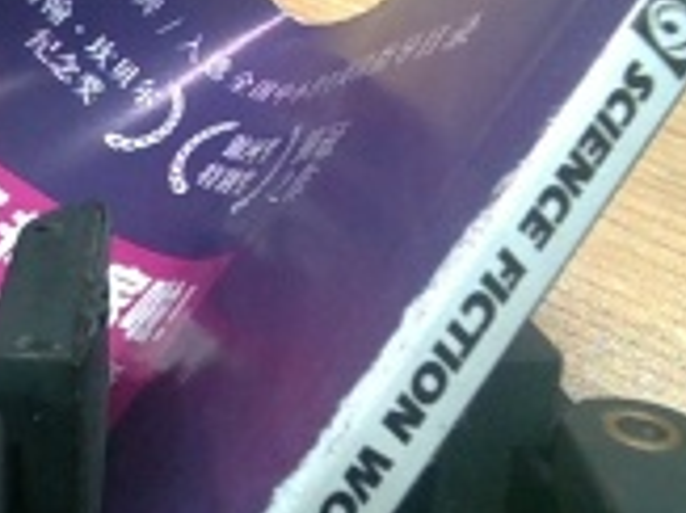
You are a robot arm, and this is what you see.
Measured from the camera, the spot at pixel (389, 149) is 78 mm away.
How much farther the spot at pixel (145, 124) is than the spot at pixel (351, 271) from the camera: 64 mm.
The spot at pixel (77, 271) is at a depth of 79 mm.
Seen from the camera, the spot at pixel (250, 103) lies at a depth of 135 mm.
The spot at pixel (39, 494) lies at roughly 69 mm from the camera.
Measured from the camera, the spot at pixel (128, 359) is 116 mm away.
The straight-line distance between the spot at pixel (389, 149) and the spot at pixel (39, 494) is 39 mm.
